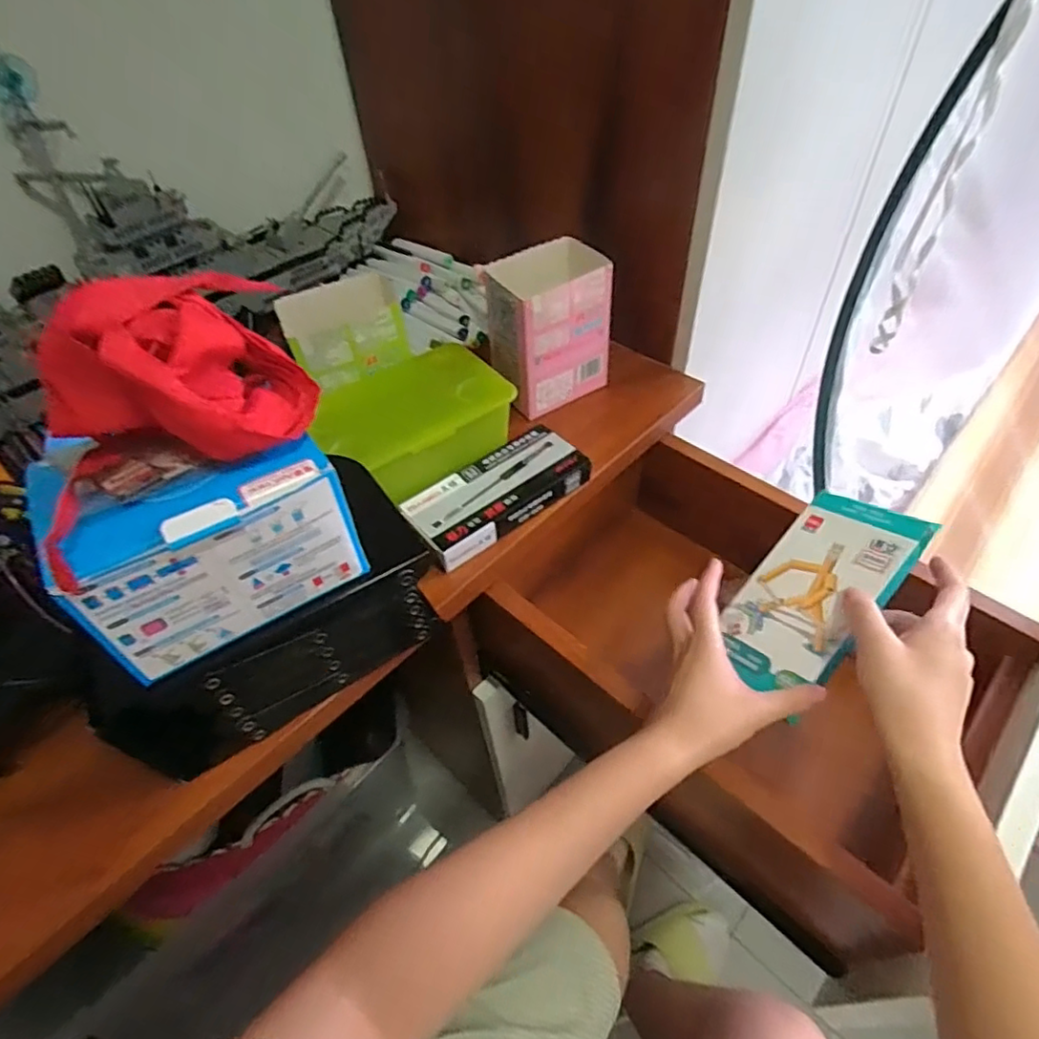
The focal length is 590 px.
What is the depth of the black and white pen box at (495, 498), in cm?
49.7
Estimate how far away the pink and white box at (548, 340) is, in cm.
56.2
